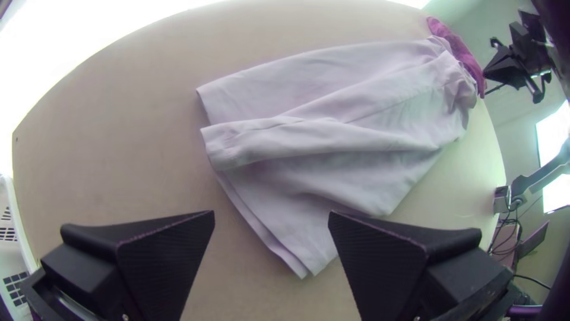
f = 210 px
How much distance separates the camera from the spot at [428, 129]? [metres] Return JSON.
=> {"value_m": 0.23}
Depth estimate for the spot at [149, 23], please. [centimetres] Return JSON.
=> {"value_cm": 19}
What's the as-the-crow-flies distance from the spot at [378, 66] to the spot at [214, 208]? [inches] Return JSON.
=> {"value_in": 12}
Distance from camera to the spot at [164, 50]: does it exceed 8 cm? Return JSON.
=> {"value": true}
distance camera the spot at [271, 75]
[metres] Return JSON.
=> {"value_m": 0.21}
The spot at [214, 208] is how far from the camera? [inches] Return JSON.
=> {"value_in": 7}
